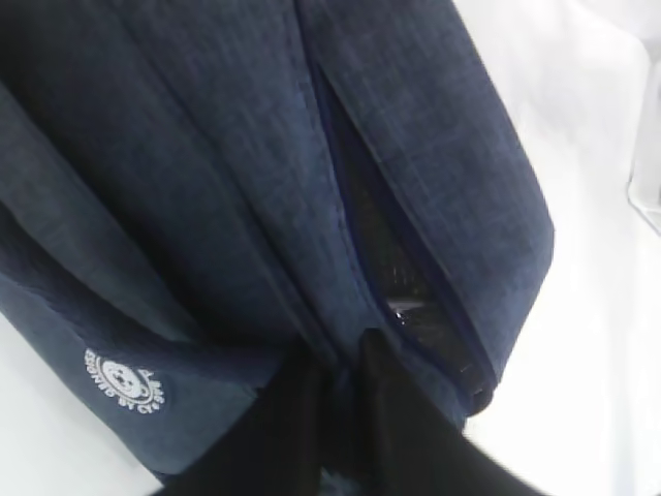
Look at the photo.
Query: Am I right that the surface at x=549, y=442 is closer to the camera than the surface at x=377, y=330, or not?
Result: no
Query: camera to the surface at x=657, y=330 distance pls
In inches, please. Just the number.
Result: 23.8
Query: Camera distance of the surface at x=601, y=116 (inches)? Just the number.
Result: 24.1
